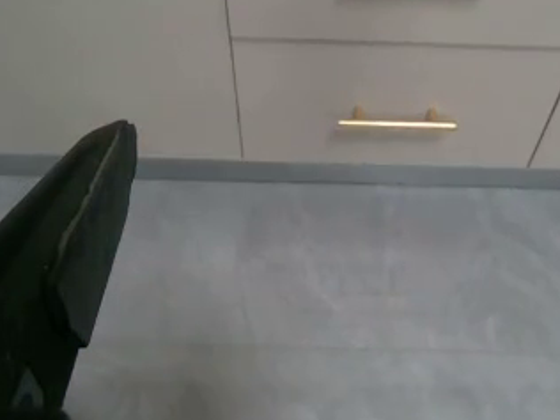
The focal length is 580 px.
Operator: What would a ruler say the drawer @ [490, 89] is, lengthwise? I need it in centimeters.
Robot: 38.7 centimeters
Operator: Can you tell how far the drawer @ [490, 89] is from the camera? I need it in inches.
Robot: 27.5 inches
